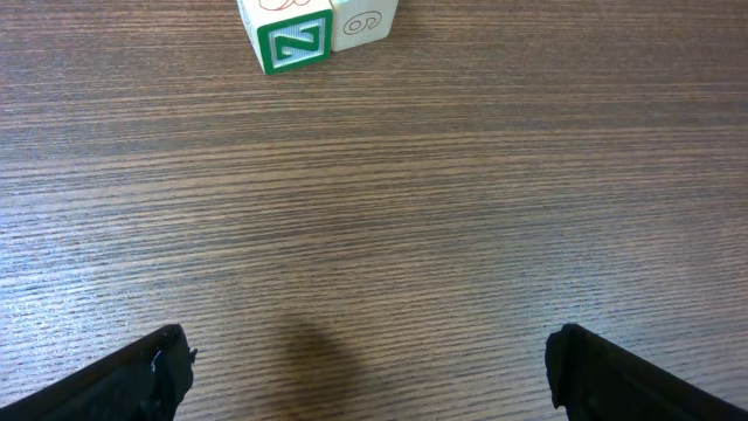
Is the pale wooden cube at (x=286, y=23) less than 6 cm away from the gripper tips or not?
A: No
B: Yes
A
